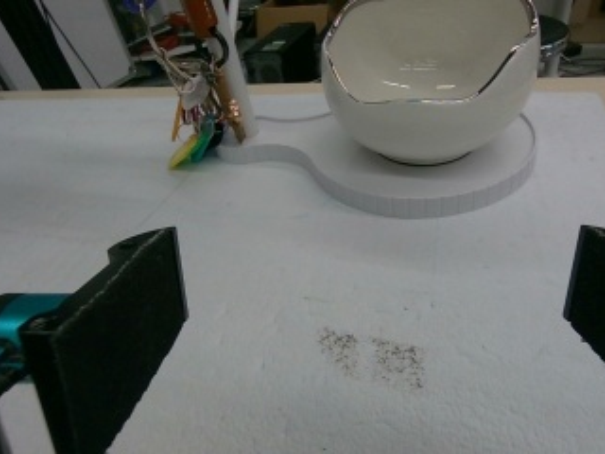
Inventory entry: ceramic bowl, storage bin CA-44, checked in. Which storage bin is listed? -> The listed storage bin is CA-44.
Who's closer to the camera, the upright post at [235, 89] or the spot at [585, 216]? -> Looking at the upright post at [235, 89] and the spot at [585, 216], what sits nearer the lens is the spot at [585, 216].
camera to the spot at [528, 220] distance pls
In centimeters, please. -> The camera is separated from the spot at [528, 220] by 23.6 cm.
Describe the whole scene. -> A white tabletop holds a glossy, pale bowl with a wavy metallic rim, resting on a flat white stand. A cluster of colourful small items hangs beside a white post on the left, and dark gripper jaws show at both sides. There are dark specks on the table surface and a cluttered room behind.
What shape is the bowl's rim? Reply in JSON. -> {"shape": "wavy"}
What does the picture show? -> It shows a robot gripper's view of a white table with a shiny bowl on a stand and a bunch of small items hanging from a post.
